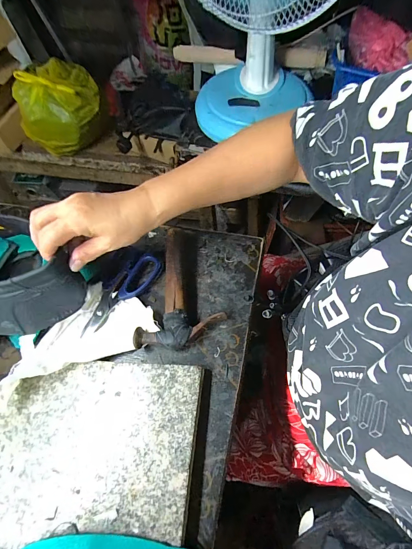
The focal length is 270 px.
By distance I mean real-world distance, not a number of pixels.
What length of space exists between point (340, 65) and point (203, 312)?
538mm

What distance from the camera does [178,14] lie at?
1663mm

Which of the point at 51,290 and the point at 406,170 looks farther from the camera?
the point at 51,290

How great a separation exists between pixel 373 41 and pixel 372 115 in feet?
1.59

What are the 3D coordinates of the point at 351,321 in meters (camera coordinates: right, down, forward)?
(0.146, 0.049, 0.248)

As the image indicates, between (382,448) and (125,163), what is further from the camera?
(125,163)

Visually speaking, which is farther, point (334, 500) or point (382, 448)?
point (334, 500)

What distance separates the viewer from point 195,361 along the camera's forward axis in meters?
0.35

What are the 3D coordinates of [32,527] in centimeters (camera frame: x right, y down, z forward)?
(-17.6, 26.4, 26.9)

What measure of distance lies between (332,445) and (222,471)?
128 mm

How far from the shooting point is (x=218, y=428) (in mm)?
306

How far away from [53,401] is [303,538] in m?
0.41

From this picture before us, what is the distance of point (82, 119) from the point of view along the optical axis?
955 mm

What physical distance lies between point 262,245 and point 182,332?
0.613ft

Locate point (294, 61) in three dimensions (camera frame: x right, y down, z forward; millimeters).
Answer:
(239, -523, 766)

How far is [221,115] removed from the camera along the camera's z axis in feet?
2.29

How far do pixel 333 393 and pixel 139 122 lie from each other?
2.947ft

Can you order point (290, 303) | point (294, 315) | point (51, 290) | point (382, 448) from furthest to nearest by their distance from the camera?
point (290, 303)
point (294, 315)
point (51, 290)
point (382, 448)

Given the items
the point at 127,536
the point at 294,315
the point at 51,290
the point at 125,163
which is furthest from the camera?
the point at 125,163

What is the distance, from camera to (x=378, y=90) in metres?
0.24

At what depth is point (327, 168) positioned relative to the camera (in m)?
0.30

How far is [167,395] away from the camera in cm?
31.9

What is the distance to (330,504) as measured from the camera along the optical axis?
1.181 feet
